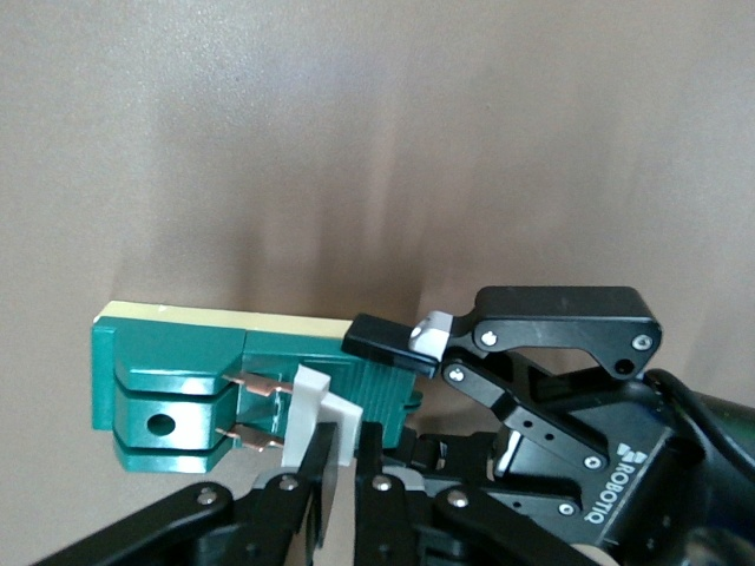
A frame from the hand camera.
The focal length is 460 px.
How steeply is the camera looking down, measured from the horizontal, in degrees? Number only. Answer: 69
